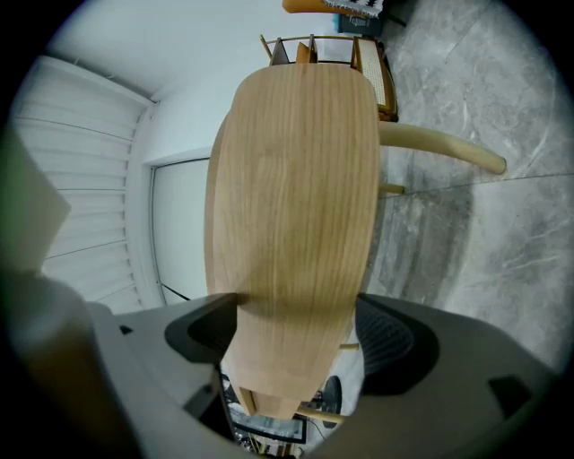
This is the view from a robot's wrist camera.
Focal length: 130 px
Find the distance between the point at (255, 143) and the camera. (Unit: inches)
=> 3.0in.
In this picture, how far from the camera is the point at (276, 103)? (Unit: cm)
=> 7.2cm.
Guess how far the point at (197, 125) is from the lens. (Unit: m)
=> 0.935m.
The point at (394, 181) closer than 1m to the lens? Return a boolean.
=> True
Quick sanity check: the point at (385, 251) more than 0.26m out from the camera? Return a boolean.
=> True
